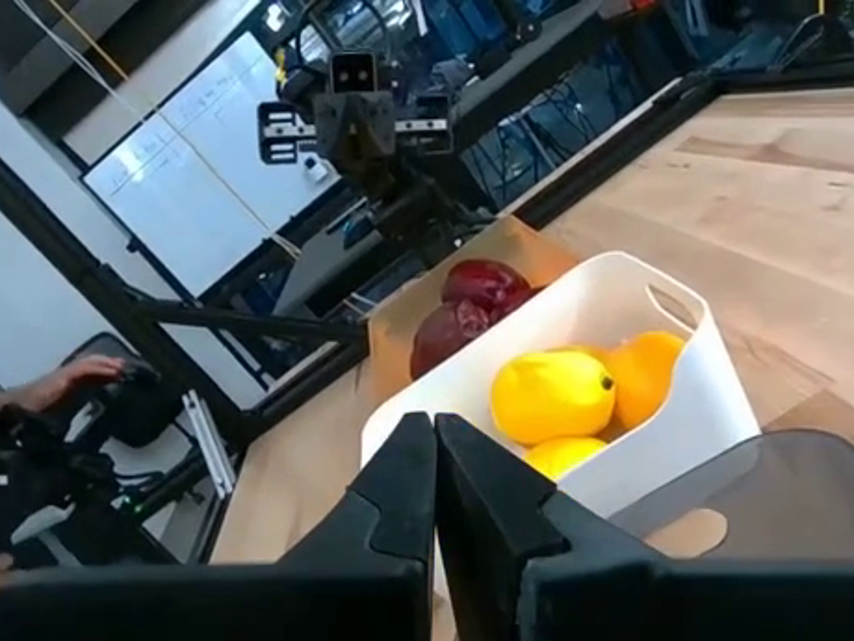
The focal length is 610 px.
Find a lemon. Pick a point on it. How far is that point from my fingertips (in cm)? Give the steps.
Where the fingertips would meet: pixel (446, 439), depth ~ 10.9 cm
Lemon: pixel (552, 396), depth ~ 29.9 cm
Forward = object depth - fingertip depth = 29.9 - 10.9 = 19.0 cm
Right of the fingertips ~ 7.1 cm
Down from the fingertips ~ 1.1 cm
Distance = sqrt(forward**2 + right**2 + down**2) = sqrt(19.0**2 + 7.1**2 + 1.1**2) = 20.3 cm
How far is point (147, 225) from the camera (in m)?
3.501
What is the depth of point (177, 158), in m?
3.436
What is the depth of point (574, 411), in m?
0.296
